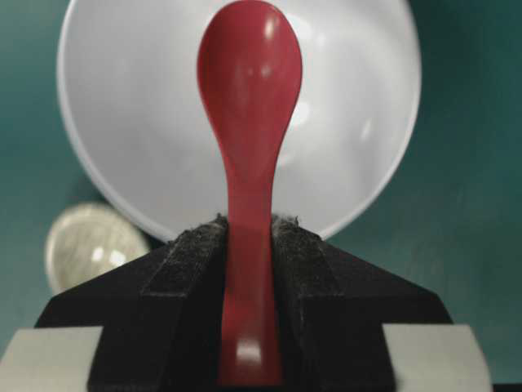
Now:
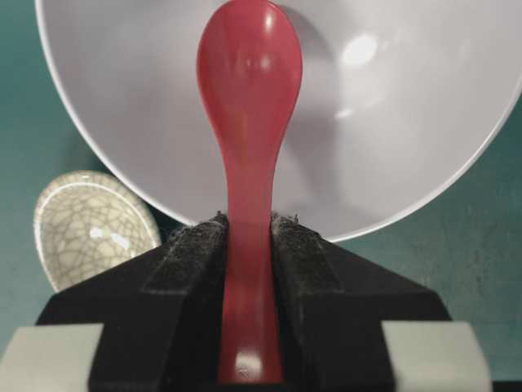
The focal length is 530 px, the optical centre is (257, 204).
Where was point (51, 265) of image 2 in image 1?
[60, 284]
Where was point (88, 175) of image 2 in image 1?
[91, 209]
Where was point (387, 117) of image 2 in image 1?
[326, 160]
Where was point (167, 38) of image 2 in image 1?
[155, 101]
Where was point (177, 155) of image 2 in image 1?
[162, 191]
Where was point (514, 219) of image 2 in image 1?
[438, 240]
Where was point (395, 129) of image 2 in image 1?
[331, 169]
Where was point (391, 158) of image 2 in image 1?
[327, 191]
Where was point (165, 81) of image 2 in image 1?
[154, 133]
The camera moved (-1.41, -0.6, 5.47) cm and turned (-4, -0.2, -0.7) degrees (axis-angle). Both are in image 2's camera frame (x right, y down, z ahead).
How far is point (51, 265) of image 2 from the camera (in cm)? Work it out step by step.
In image 1: (60, 284)
Lens distortion: small
Corrected for the turn = (60, 284) rotated by (4, 0.2, 0.7) degrees = (63, 244)
Shift in y = 244 - 265 = -21 px
Pixels from centre = 244 - 204 = 40 px
Depth = (focal length · move down - pixels from centre · move ahead) / shift = (530 · (-0.6) - 40 · 5.47) / (-21) = (-318 - 218.8) / (-21) = -536.8 / (-21) = 25.6 cm
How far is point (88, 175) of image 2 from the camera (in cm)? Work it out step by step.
In image 1: (91, 209)
Lens distortion: small
Corrected for the turn = (91, 209) rotated by (4, 0.2, 0.7) degrees = (93, 170)
Shift in x = 93 - 88 = 5 px, too small to triangulate
Depth ≈ 23.4 cm
